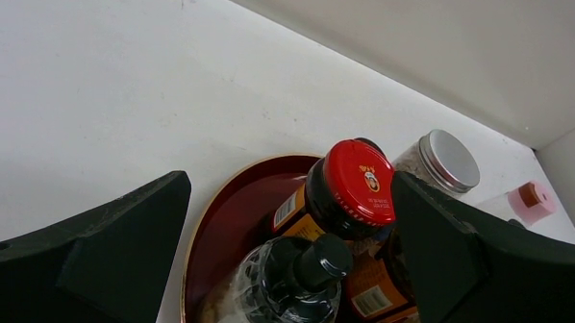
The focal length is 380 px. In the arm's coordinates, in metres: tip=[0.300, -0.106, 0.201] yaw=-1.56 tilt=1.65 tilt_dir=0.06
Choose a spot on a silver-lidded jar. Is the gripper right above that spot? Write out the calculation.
Silver-lidded jar: at (437, 159)
Spot straight below the gripper: (156, 322)
Gap right in the picture ≈ 0.149 m
Gap up in the picture ≈ 0.102 m
Picture right, in the arm's axes = (cos(yaw), sin(yaw)) = (cos(-1.56), sin(-1.56)) = (0.011, -1.000)
Picture up, in the arm's axes = (-sin(yaw), cos(yaw)) = (1.000, 0.011)
Move = gap right × picture right + gap up × picture up = 0.149 × (0.011, -1.000) + 0.102 × (1.000, 0.011) = (0.104, -0.148) m
Target = tip + move = (0.300, -0.106) + (0.104, -0.148) = (0.404, -0.254) m
Distance to move = √(0.104² + (-0.148)²) = 0.181 m
Lined up (within 0.02 m)? 0.181 ≥ 0.02, so no
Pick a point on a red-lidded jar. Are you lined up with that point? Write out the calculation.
Red-lidded jar: at (344, 200)
Spot straight below the gripper: (156, 322)
Gap right in the picture ≈ 0.069 m
Gap up in the picture ≈ 0.046 m
Picture right, in the arm's axes = (cos(yaw), sin(yaw)) = (cos(-1.56), sin(-1.56)) = (0.011, -1.000)
Picture up, in the arm's axes = (-sin(yaw), cos(yaw)) = (1.000, 0.011)
Move = gap right × picture right + gap up × picture up = 0.069 × (0.011, -1.000) + 0.046 × (1.000, 0.011) = (0.047, -0.068) m
Target = tip + move = (0.300, -0.106) + (0.047, -0.068) = (0.347, -0.174) m
Distance to move = √(0.047² + (-0.068)²) = 0.083 m
Lined up (within 0.02 m)? 0.083 ≥ 0.02, so no
